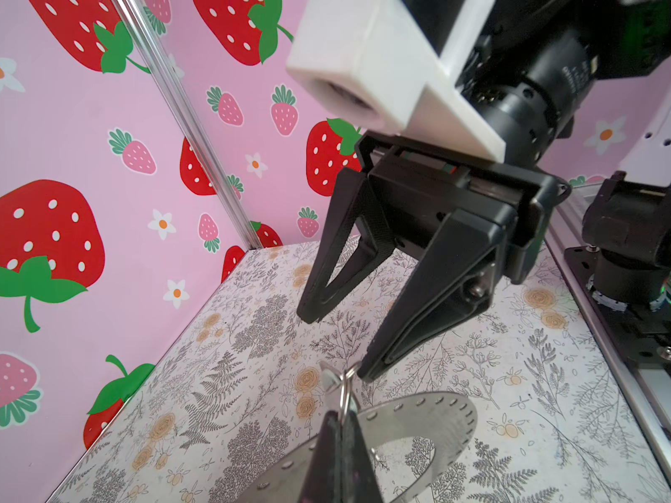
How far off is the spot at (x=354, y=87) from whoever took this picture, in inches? 2.9 in
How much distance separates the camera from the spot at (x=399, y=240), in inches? 7.1 in
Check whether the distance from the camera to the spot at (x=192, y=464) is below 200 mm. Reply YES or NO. NO
